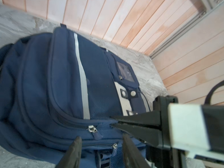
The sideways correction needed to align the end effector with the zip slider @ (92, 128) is 0.013 meters to the left.
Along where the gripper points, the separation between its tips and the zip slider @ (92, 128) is 0.040 meters.
